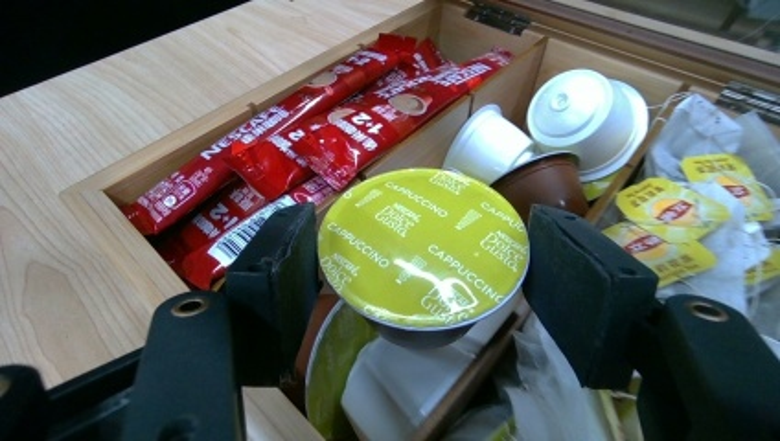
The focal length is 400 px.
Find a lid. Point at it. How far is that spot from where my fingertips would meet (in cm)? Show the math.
Where the fingertips would meet: at (420, 243), depth ≈ 11.2 cm
Lid: at (424, 236), depth ≈ 8.7 cm
Ahead = object depth - fingertip depth = 8.7 - 11.2 = -2.5 cm
Right of the fingertips ≈ -0.1 cm
Down from the fingertips ≈ -0.3 cm
Total distance = √(ahead² + right² + down²) = √((-2.5)² + (-0.1)² + (-0.3)²) = 2.5 cm
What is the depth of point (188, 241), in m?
0.154
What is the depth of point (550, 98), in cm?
18.1
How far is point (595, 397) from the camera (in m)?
0.085
